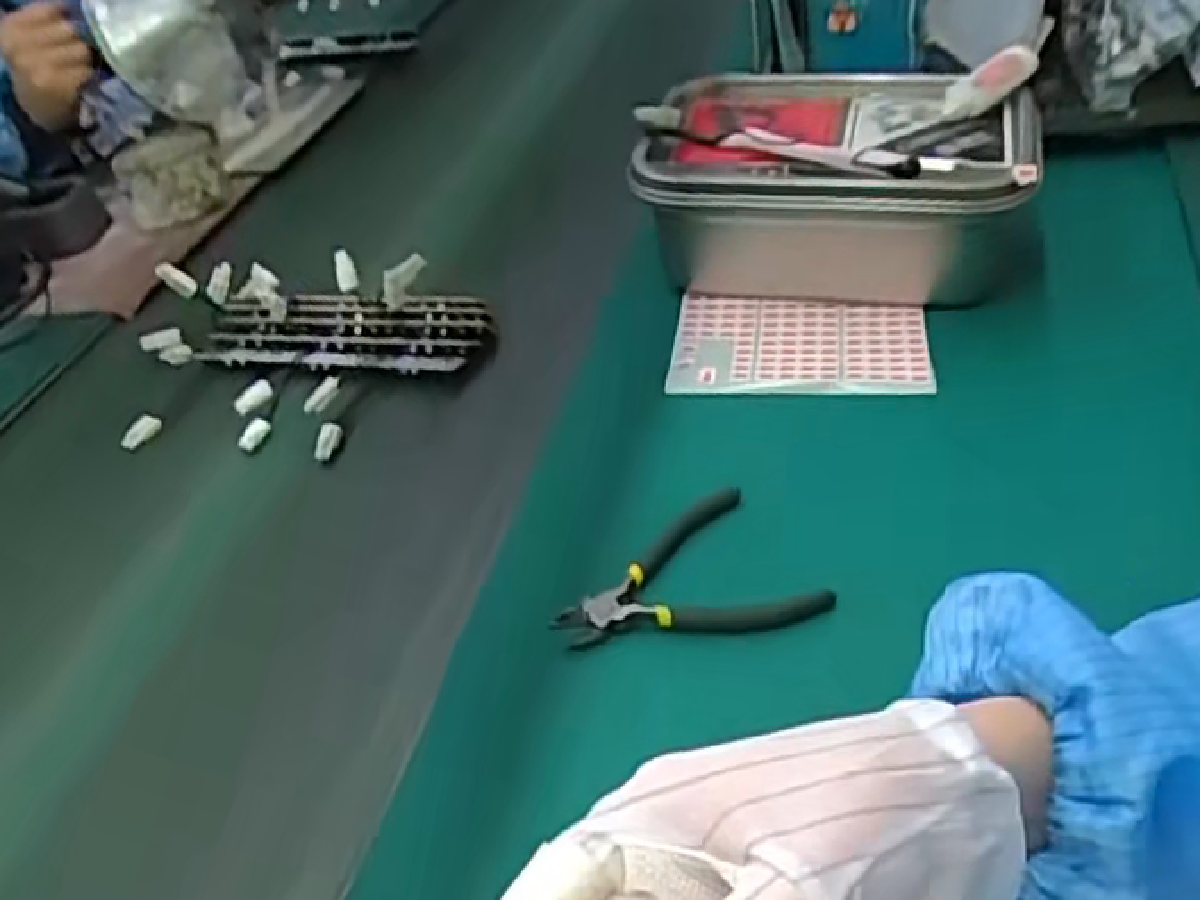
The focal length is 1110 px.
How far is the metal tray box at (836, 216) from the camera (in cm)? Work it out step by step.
Edge pixels: (628, 181), (1042, 181)
Actual size ≈ 26.8 cm
Size in pixels = 1042 - 628 = 414 px
Distance from the camera = focal length * actual size / size in pixels = 1110 * 26.8 / 414 = 71.9 cm
